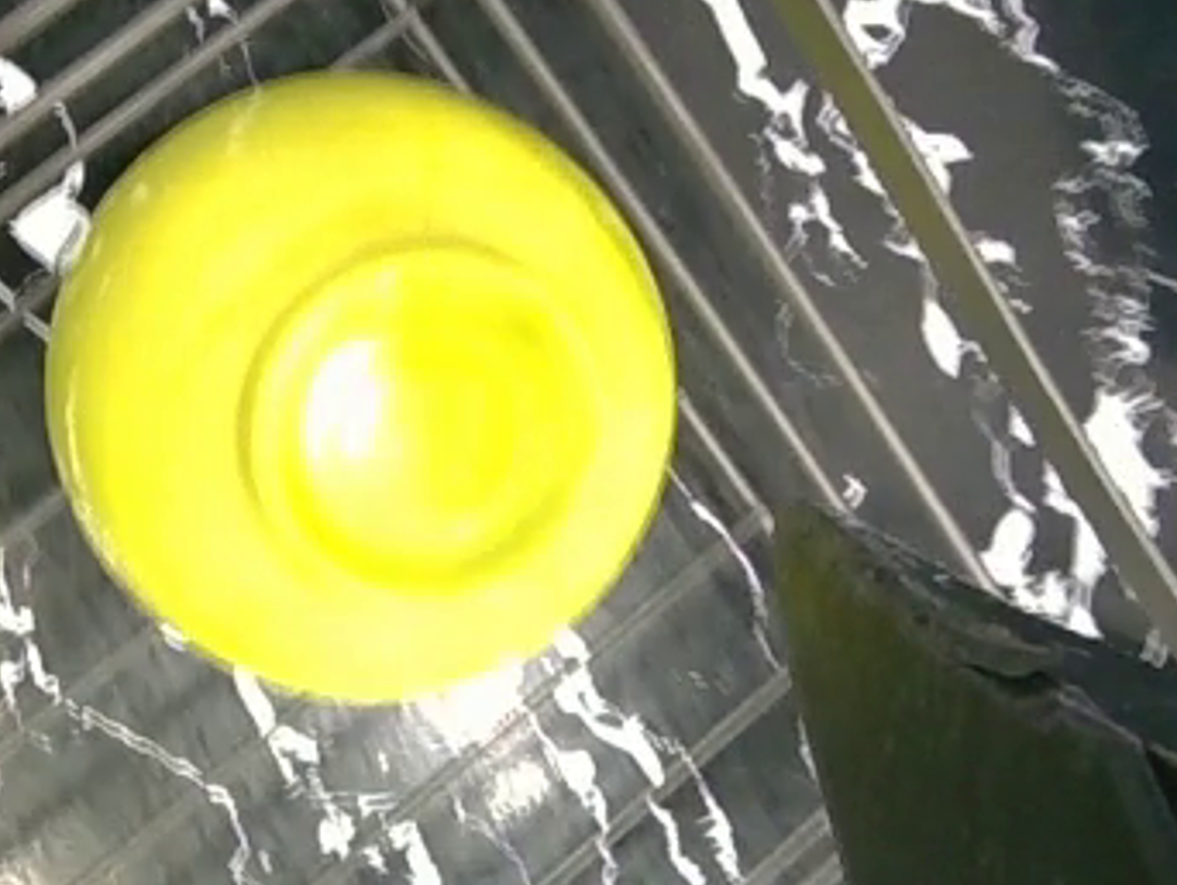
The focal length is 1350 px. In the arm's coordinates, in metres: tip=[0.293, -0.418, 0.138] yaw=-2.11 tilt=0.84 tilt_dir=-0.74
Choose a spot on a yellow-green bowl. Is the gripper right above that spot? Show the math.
Yellow-green bowl: pixel (359, 394)
Going straight down, the gripper lands at: (329, 476)
Offset right in the image ≈ 0.004 m
Offset up in the image ≈ 0.012 m
Image right, in the arm's axes = (cos(yaw), sin(yaw)) = (cos(-2.11), sin(-2.11)) = (-0.513, -0.858)
Image up, in the arm's axes = (-sin(yaw), cos(yaw)) = (0.858, -0.513)
Move = offset right · image right + offset up · image up = 0.004 · (-0.513, -0.858) + 0.012 · (0.858, -0.513) = (0.008, -0.010) m
Goal = tip + move = (0.293, -0.418) + (0.008, -0.010) = (0.301, -0.428) m
Distance to move = √(0.008² + (-0.010)²) = 0.013 m
Lined up (within 0.02 m)? 0.013 < 0.02, so yes
